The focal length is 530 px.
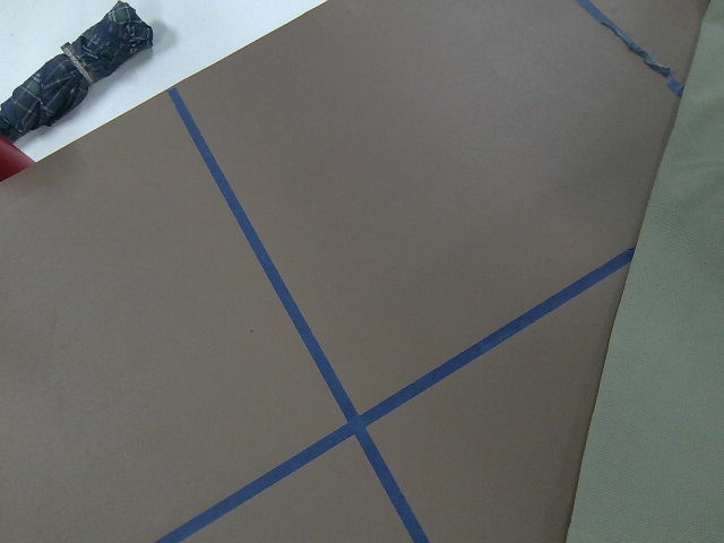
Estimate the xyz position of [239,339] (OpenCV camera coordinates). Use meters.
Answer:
(-0.104, 0.055, 0.446)

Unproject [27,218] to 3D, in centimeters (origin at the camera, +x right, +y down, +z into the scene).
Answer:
(-33.2, -5.5, 51.9)

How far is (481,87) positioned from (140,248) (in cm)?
35.5

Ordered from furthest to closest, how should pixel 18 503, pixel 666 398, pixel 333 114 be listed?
pixel 333 114 > pixel 18 503 > pixel 666 398

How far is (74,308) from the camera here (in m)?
0.477

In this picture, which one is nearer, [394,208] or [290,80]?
[394,208]

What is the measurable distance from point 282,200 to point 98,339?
8.00 inches

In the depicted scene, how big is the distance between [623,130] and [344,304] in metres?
0.292

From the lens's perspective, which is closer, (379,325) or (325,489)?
(325,489)

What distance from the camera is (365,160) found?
0.492 meters

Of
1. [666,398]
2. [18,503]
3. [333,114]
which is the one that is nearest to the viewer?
[666,398]

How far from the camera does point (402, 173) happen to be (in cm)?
48.1

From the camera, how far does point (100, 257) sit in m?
0.493

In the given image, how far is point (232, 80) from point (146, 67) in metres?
0.227

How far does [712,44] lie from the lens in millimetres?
487

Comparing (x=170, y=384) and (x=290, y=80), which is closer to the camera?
(x=170, y=384)

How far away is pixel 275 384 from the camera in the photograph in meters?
0.428

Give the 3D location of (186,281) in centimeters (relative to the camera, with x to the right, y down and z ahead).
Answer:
(-15.8, 0.6, 47.2)

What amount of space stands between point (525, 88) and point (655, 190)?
150 mm

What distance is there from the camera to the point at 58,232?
50.9 centimetres

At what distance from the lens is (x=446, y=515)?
37.8 cm

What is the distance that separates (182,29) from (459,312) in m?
0.561

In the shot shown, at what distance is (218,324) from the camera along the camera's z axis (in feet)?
1.487
